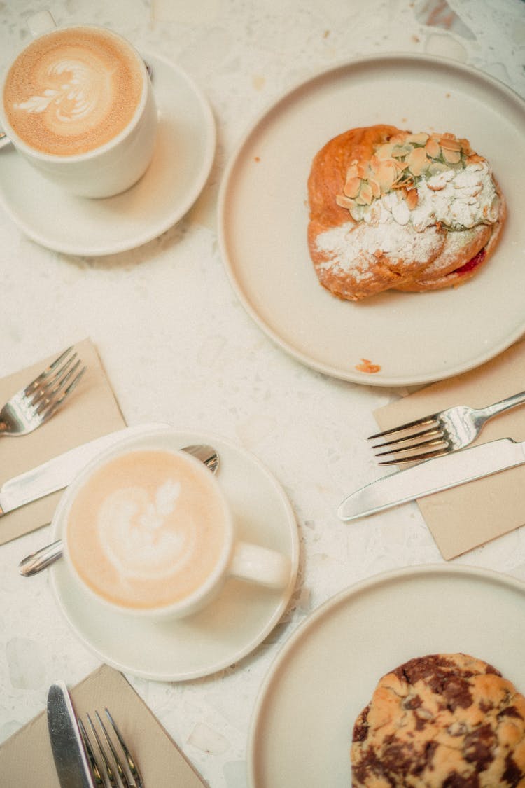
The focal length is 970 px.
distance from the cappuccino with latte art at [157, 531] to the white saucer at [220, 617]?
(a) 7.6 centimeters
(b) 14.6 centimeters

(a)

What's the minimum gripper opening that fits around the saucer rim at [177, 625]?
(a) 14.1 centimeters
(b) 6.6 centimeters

(a)

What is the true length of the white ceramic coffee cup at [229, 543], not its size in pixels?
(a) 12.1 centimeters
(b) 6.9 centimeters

(a)

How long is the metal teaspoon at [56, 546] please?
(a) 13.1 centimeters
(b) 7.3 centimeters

(a)

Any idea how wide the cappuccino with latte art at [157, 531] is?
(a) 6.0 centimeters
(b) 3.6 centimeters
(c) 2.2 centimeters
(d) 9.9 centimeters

(d)

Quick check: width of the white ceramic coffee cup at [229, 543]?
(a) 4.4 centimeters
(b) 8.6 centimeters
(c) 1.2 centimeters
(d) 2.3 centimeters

(b)

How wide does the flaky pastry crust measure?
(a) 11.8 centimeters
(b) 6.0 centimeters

(a)

